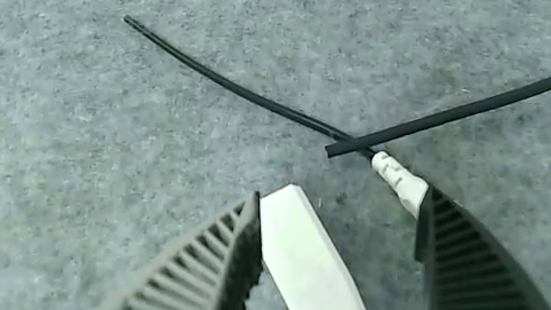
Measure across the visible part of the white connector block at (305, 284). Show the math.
Actual size ≈ 2.1 cm
Opposite edges: (282, 297), (343, 263)
Size in pixels = √((343 - 282)² + (297 - 263)²) = 70 px
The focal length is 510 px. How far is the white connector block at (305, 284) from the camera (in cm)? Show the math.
Depth = focal length · actual size / size in pixels = 510 · 2.1 / 70 = 15.3 cm
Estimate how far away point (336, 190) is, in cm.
19.7
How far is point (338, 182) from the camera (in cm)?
19.9
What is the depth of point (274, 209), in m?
0.165
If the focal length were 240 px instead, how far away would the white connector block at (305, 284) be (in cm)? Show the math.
Depth = focal length · actual size / size in pixels = 240 · 2.1 / 70 = 7.2 cm
